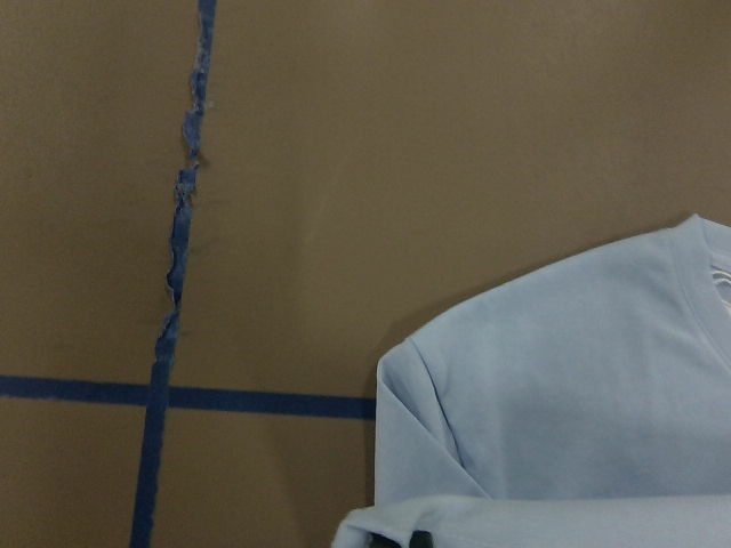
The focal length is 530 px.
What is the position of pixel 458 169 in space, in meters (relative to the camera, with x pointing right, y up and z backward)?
(0.049, 0.057, -0.282)

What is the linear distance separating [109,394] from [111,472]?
1.42 inches

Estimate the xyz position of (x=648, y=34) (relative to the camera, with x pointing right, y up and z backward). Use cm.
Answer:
(16.0, 13.7, -29.9)

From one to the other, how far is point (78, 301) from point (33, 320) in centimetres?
2.3

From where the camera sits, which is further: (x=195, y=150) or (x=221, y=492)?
(x=195, y=150)

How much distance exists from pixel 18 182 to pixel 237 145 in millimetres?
113

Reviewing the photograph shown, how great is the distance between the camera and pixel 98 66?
0.939ft

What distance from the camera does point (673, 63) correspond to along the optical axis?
0.973 feet

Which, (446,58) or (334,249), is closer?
(334,249)

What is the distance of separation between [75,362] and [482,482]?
0.204m

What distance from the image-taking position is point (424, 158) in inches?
11.12

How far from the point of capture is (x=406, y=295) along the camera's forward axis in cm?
26.9

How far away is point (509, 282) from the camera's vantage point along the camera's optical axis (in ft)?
0.880

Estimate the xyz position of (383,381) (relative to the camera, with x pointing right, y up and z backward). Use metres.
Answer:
(0.008, -0.050, -0.252)

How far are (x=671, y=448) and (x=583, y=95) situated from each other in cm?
18.8

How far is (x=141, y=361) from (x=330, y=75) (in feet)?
0.585

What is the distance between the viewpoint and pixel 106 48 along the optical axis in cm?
28.8

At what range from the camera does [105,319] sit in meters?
0.263

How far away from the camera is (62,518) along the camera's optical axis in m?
0.246

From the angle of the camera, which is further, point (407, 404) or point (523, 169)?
point (523, 169)

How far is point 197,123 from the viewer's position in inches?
11.10
